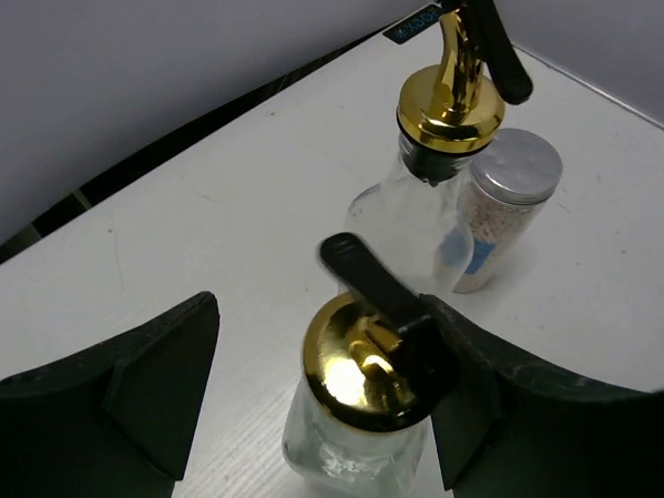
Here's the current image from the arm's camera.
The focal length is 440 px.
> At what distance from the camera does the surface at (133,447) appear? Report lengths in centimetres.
8.9 centimetres
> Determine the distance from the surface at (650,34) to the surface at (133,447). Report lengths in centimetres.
69.0 centimetres
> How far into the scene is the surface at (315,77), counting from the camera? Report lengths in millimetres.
539 millimetres
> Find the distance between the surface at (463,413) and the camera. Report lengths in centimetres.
9.6 centimetres
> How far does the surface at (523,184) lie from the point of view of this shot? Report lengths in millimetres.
274 millimetres
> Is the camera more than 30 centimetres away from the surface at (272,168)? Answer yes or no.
Yes
